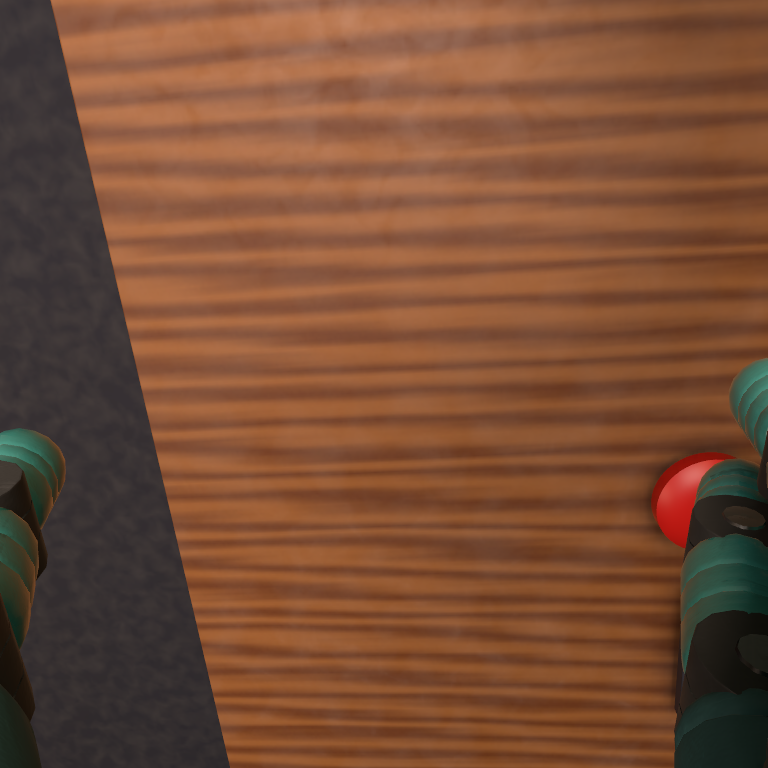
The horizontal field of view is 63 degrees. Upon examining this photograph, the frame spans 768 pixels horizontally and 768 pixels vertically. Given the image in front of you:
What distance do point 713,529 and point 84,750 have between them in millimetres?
2136

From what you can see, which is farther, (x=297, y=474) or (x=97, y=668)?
(x=97, y=668)

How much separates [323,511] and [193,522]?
0.397 ft

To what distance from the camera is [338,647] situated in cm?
60.4

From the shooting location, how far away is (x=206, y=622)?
1.988 feet

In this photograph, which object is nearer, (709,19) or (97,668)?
(709,19)

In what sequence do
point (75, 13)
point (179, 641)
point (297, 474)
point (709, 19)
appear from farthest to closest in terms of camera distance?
point (179, 641) > point (297, 474) > point (75, 13) > point (709, 19)

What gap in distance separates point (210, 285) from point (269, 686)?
0.403 metres

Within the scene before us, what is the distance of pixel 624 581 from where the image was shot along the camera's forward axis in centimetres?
55.4

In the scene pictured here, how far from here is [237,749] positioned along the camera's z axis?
0.659m

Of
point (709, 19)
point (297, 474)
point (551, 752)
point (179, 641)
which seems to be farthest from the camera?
point (179, 641)

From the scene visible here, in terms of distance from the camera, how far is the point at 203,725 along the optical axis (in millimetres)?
1697

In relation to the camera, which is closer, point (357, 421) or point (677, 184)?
point (677, 184)

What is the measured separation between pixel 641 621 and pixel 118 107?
0.605 meters

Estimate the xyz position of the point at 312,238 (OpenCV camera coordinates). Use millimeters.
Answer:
(-54, -110, 476)

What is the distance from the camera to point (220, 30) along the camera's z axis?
433mm

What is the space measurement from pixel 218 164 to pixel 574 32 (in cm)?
26.3

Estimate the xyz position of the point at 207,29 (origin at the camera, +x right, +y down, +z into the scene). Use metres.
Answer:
(-0.122, -0.245, 0.433)

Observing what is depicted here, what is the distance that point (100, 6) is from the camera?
0.434 meters

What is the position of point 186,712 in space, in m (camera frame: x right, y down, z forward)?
(-0.531, 0.883, 1.686)

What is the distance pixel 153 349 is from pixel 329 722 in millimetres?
413

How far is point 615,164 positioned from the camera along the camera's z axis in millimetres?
442

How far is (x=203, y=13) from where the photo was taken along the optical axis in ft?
1.412
